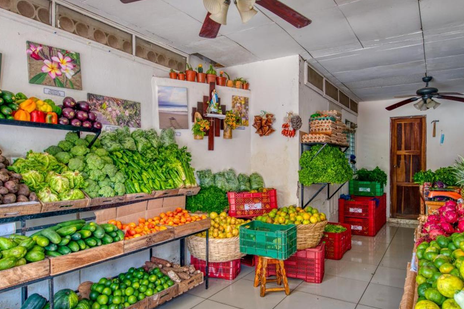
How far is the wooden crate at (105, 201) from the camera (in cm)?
314.6
